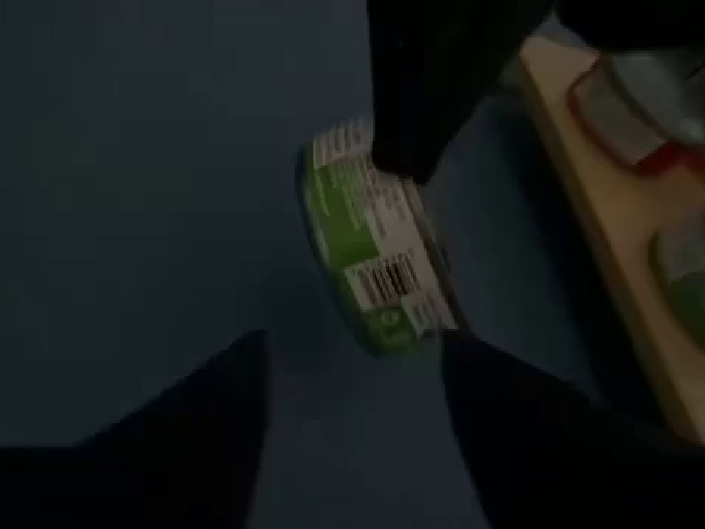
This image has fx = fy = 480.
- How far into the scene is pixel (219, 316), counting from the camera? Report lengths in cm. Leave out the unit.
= 19.9
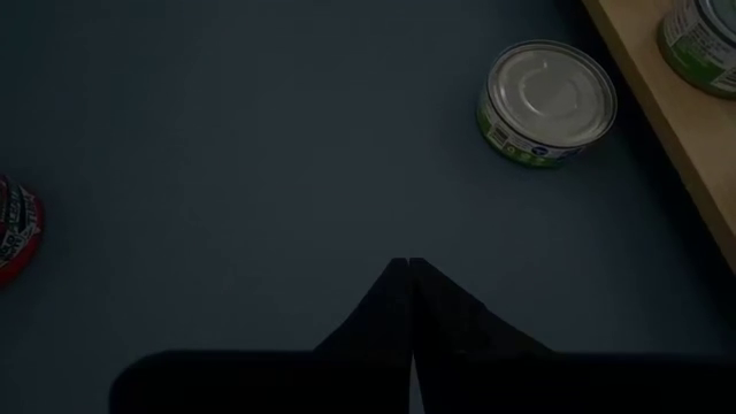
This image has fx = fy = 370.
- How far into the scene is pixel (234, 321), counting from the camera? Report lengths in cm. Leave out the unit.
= 22.0
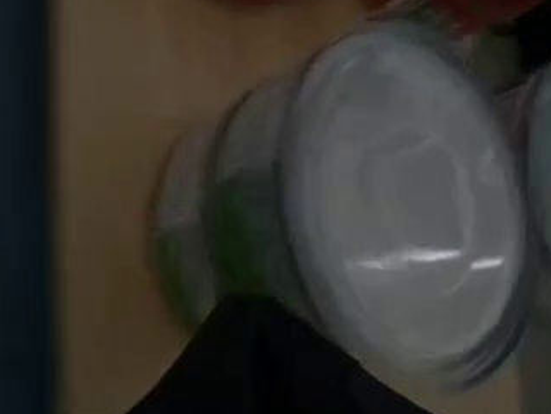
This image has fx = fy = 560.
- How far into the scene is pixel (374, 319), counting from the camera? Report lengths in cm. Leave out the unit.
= 12.0
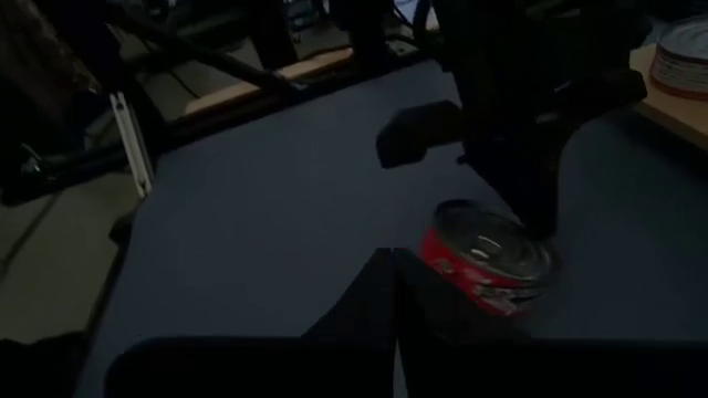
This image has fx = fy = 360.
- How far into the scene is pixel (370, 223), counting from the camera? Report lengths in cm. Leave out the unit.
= 34.8
